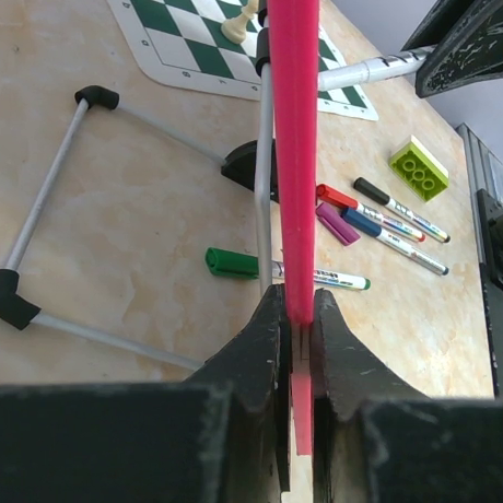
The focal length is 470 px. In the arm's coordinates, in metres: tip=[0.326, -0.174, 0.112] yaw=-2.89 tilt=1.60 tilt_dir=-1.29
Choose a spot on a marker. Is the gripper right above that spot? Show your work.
Marker: pixel (364, 186)
Going straight down, the gripper lands at: (160, 410)
Offset right in the image ~ 0.149 m
Offset up in the image ~ 0.252 m
Image right, in the arm's axes = (cos(yaw), sin(yaw)) = (cos(-2.89), sin(-2.89)) = (-0.969, -0.249)
Image up, in the arm's axes = (-sin(yaw), cos(yaw)) = (0.249, -0.969)
Move = offset right * image right + offset up * image up = 0.149 * (-0.969, -0.249) + 0.252 * (0.249, -0.969) = (-0.082, -0.281) m
Goal = tip + move = (0.326, -0.174) + (-0.082, -0.281) = (0.244, -0.455) m
Distance to move = sqrt((-0.082)**2 + (-0.281)**2) = 0.293 m
Lined up (within 0.02 m)? 0.293 >= 0.02, so no
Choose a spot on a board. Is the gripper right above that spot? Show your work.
Board: pixel (171, 11)
Going straight down, the gripper lands at: (160, 410)
Offset right in the image ~ -0.065 m (measured parallel to the ground, though from here the point appears right of the landing spot)
Offset up in the image ~ 0.321 m
Image right, in the arm's axes = (cos(yaw), sin(yaw)) = (cos(-2.89), sin(-2.89)) = (-0.969, -0.249)
Image up, in the arm's axes = (-sin(yaw), cos(yaw)) = (0.249, -0.969)
Move = offset right * image right + offset up * image up = -0.065 * (-0.969, -0.249) + 0.321 * (0.249, -0.969) = (0.143, -0.295) m
Goal = tip + move = (0.326, -0.174) + (0.143, -0.295) = (0.469, -0.469) m
Distance to move = sqrt(0.143**2 + (-0.295)**2) = 0.328 m
Lined up (within 0.02 m)? 0.328 >= 0.02, so no
